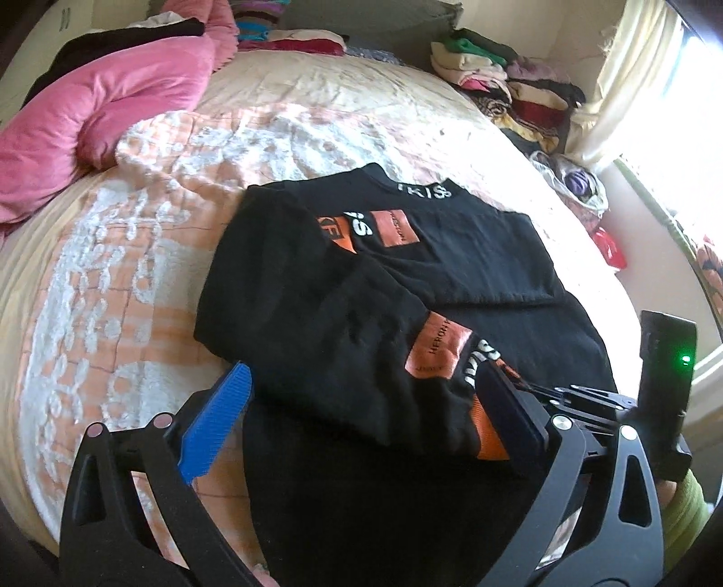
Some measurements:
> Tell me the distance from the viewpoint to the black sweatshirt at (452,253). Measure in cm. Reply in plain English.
It's 29.1 cm away.
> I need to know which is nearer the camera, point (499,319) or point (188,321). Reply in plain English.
Point (188,321) is closer to the camera.
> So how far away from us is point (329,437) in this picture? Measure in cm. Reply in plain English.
Depth: 15.0 cm.
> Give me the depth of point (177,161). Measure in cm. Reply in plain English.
It's about 29.8 cm away.
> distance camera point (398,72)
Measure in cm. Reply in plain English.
Approximately 106.8 cm.
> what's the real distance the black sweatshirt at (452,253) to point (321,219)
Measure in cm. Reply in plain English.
I get 14.3 cm.
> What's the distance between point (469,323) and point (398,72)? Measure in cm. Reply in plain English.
It comes to 138.2 cm.
